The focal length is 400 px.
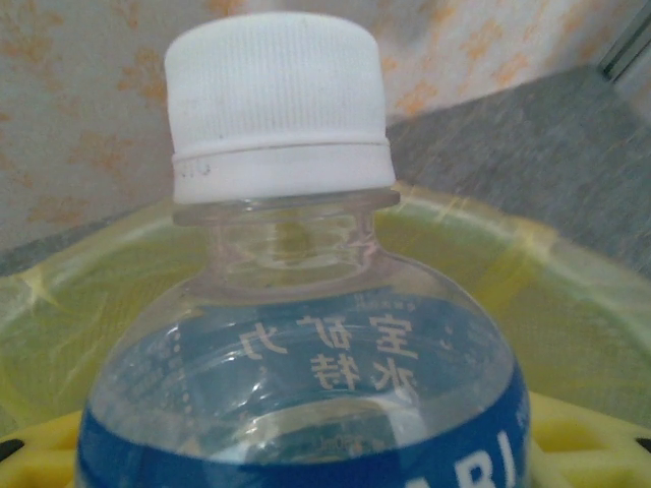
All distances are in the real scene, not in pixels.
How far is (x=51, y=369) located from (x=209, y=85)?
0.418 feet

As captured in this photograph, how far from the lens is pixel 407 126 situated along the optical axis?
524 millimetres

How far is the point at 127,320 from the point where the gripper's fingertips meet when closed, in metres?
0.103

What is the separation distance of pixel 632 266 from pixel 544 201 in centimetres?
11.7

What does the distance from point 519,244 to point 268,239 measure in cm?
9.9

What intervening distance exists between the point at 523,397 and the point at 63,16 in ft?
1.113

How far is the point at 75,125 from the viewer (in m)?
0.339

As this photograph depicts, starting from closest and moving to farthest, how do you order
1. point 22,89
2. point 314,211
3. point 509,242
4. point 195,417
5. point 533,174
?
point 195,417 → point 314,211 → point 509,242 → point 22,89 → point 533,174

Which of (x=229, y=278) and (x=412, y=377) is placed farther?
(x=229, y=278)

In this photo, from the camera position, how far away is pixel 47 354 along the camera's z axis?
13.6 cm

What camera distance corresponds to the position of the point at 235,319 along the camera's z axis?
0.075m

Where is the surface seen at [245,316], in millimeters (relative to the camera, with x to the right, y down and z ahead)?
(-14, 13, 75)

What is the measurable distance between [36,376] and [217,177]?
0.115 meters

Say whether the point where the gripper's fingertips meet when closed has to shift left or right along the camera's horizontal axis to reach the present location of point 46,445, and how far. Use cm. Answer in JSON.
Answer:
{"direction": "left", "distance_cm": 4.5}

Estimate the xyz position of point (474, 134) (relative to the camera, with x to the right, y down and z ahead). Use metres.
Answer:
(0.202, -0.145, 0.523)

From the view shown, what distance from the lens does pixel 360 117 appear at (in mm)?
77

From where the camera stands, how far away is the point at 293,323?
0.239ft

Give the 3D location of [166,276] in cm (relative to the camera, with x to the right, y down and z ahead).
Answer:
(-5.8, 1.2, 15.0)

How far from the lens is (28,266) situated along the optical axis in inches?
16.68

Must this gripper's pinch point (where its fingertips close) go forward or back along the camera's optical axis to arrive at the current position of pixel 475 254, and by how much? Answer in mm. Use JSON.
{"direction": "forward", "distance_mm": 58}

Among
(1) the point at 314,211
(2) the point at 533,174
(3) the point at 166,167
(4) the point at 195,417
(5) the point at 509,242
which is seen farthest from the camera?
(2) the point at 533,174

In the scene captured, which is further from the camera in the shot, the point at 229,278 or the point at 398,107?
the point at 398,107

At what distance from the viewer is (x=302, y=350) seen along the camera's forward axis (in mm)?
68

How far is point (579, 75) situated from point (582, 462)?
68.3 centimetres

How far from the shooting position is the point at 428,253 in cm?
16.2

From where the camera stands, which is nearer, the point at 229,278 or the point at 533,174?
the point at 229,278

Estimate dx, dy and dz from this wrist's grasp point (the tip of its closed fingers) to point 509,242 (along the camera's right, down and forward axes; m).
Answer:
(0.066, -0.036, 0.047)
